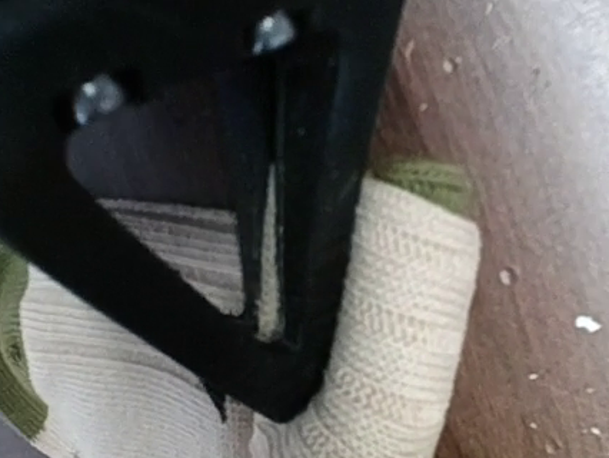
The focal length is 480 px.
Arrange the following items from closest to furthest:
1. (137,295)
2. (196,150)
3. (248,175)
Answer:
(137,295) < (248,175) < (196,150)

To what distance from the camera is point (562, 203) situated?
8.3 centimetres

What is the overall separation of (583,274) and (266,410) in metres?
0.064

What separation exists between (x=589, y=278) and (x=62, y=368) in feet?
0.433

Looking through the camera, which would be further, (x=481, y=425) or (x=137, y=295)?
(x=481, y=425)

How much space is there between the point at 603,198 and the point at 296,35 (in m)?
0.066

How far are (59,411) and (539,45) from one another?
6.05 inches

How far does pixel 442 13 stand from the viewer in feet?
0.293

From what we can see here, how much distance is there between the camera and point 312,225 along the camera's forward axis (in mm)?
70

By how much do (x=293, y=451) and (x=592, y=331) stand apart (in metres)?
0.062

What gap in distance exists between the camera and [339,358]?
7.6 centimetres

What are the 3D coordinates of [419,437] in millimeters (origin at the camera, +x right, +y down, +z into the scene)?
(19, 34, 73)

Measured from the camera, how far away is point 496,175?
0.285 feet

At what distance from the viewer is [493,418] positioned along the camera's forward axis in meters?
0.088

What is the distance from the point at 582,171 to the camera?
0.267 feet

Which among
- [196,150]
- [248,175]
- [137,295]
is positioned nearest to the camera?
[137,295]

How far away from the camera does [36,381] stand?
12.3 cm

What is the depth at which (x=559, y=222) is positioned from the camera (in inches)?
3.27

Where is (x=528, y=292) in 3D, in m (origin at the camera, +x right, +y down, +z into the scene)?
(0.043, 0.012, 0.085)

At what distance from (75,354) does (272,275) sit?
2.90 inches

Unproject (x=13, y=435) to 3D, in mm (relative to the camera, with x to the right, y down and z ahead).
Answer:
(-101, 67, 134)

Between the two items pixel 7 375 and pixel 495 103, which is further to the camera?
pixel 7 375
